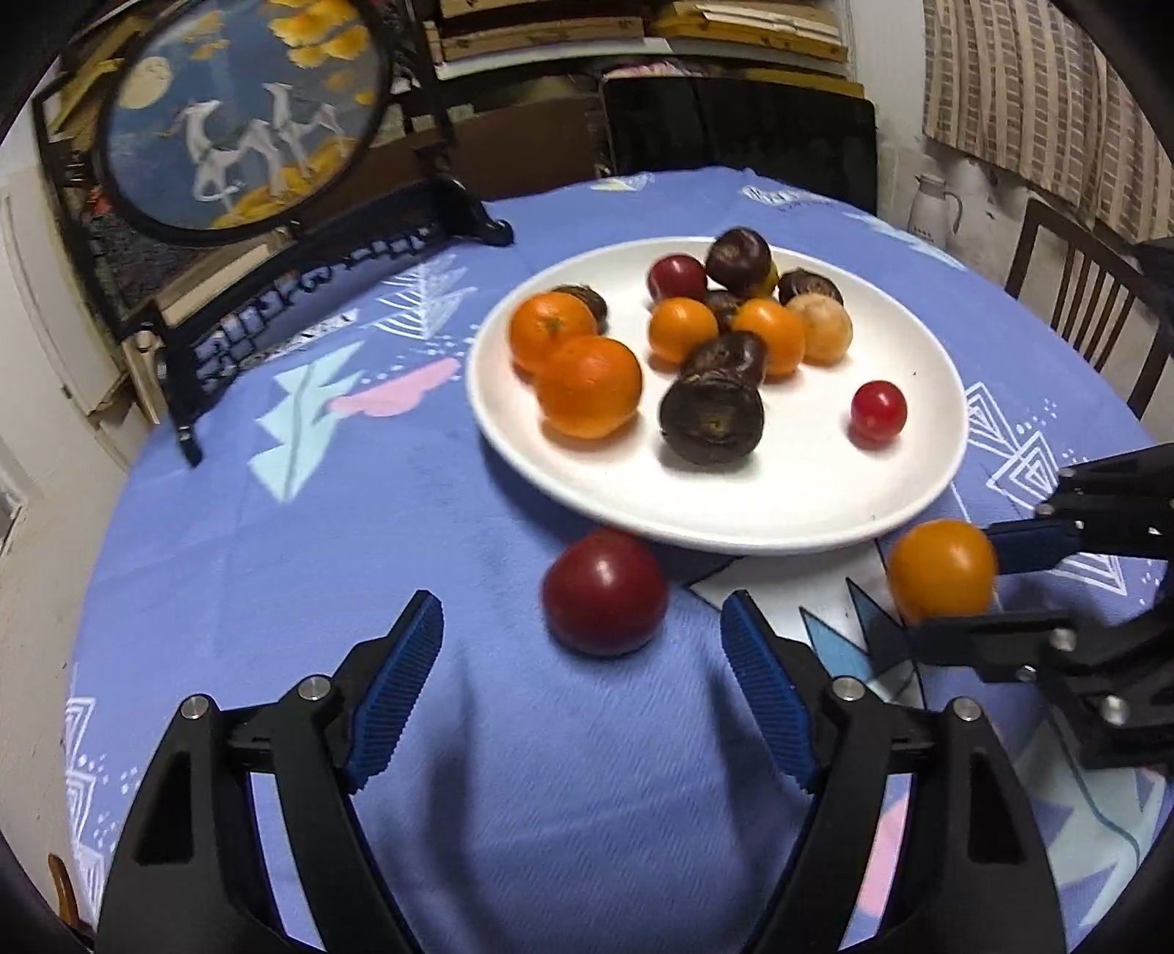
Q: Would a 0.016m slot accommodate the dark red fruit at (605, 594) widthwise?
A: No
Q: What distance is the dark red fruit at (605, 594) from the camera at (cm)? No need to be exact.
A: 13cm
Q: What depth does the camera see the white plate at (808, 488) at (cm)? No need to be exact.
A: 17cm
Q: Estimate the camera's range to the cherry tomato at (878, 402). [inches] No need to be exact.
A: 6in
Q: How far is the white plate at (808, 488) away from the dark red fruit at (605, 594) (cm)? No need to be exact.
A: 10cm
